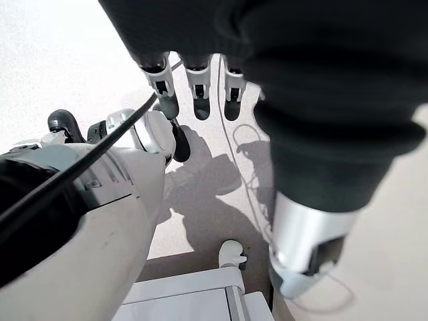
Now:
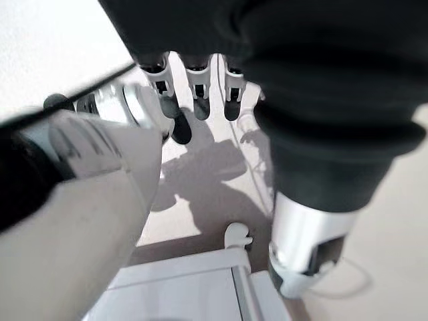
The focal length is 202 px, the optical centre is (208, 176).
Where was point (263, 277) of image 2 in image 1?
[257, 298]
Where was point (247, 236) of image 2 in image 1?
[241, 254]
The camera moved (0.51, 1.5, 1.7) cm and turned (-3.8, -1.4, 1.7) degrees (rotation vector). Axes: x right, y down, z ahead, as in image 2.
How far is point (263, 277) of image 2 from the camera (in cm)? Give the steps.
Same point in image 1: (257, 298)
Lens distortion: small
With the camera's turn undone = (257, 298) rotated by (3.8, 1.4, -1.7) degrees = (264, 280)
Parallax in y = 280 - 277 = 3 px, too small to triangulate
Estimated depth ~ 65.7 cm
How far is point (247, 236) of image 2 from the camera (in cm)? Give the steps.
Same point in image 1: (241, 254)
Lens distortion: small
With the camera's turn undone = (241, 254) rotated by (3.8, 1.4, -1.7) degrees = (247, 238)
Parallax in y = 238 - 236 = 2 px, too small to triangulate
Estimated depth ~ 80.5 cm
